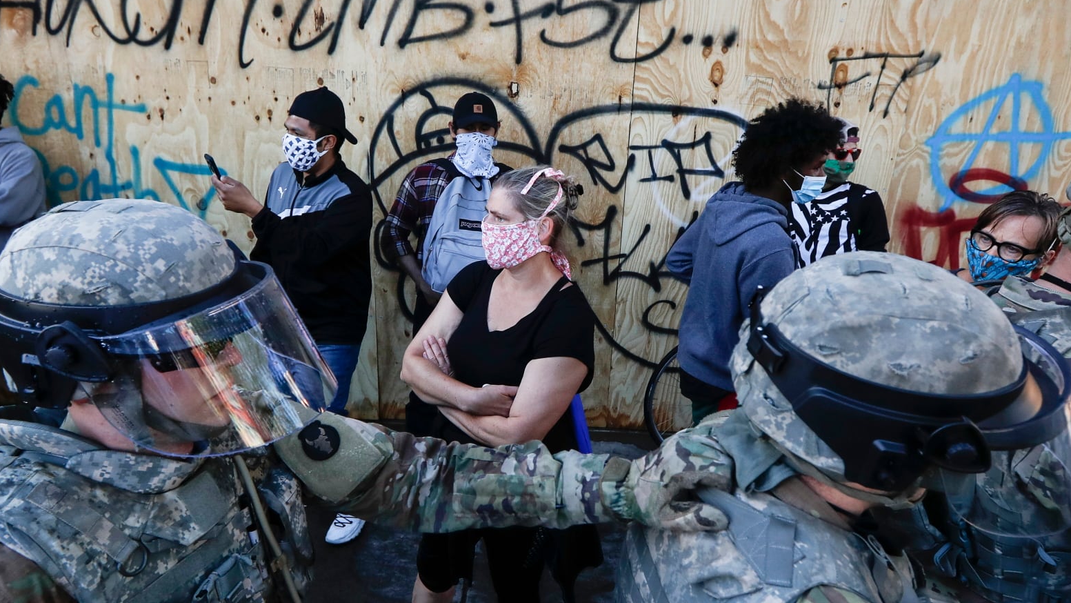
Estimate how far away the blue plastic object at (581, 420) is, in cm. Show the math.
Edges: (575, 394), (586, 453)
Real size ≈ 20.2 cm
Size in the image = √((586 - 575)² + (453 - 394)²) = 60 px
Focal length ≈ 880 px
Distance from the camera = focal length · real size / size in the image = 880 · 20.2 / 60 = 296.3 cm
